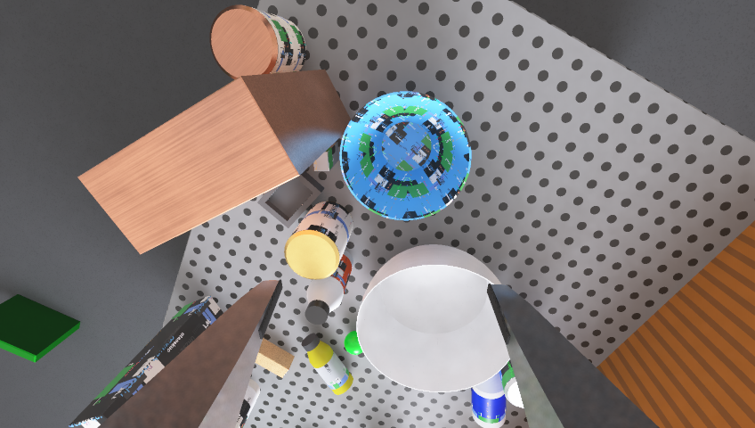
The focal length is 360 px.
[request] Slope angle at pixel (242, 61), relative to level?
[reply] ~0°.
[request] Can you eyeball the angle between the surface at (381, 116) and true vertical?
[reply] ~30°.
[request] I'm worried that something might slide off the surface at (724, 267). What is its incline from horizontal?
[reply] ~90°.
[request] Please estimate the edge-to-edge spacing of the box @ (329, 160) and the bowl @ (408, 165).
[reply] ~0.025 m.
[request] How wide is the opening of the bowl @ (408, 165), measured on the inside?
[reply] ~0.153 m.
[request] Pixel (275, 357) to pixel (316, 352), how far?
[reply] ~0.089 m.
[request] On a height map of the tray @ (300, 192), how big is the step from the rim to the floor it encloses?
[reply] ~0.012 m.
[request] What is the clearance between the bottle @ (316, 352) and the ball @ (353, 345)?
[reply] ~0.031 m.
